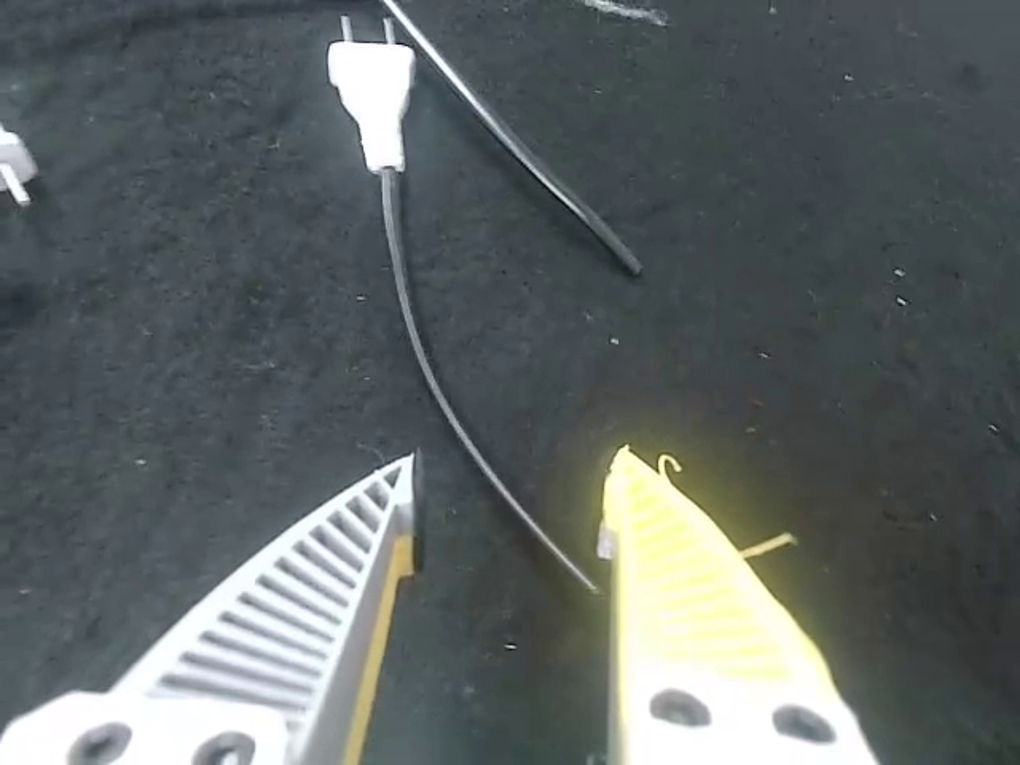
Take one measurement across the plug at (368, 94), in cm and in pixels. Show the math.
Real span ≈ 1.9 cm
Opposite edges: (340, 94), (408, 94)
Apparent span = 408 - 340 = 68 px
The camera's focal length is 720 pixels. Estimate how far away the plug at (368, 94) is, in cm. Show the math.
Distance = focal length · real span / apparent span = 720 · 1.9 / 68 = 20.1 cm
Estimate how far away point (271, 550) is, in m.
0.101
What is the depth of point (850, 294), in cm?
21.7
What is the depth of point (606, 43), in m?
0.240
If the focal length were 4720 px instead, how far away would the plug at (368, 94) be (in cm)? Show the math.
Distance = focal length · real span / apparent span = 4720 · 1.9 / 68 = 131.9 cm
